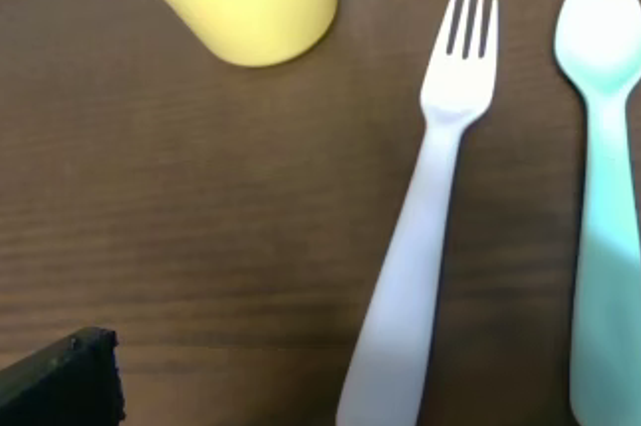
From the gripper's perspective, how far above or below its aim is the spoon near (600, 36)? up: 0.002 m
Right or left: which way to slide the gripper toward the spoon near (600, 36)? right
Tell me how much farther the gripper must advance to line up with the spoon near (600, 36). 0.157 m
